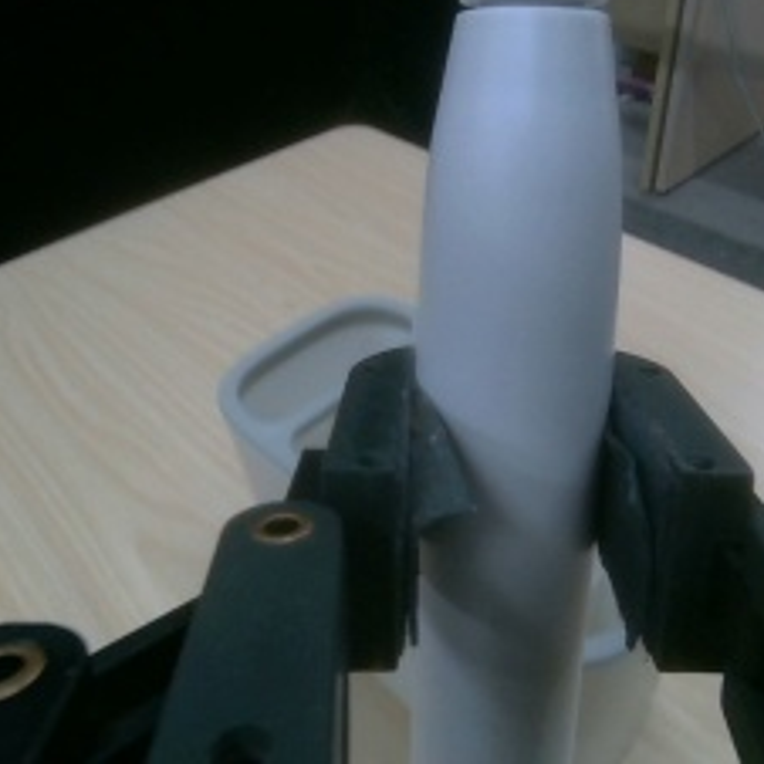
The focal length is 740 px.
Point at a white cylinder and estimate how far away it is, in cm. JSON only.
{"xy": [522, 180], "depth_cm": 8.4}
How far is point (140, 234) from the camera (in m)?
0.527
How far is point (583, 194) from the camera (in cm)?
8.6
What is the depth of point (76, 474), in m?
0.356
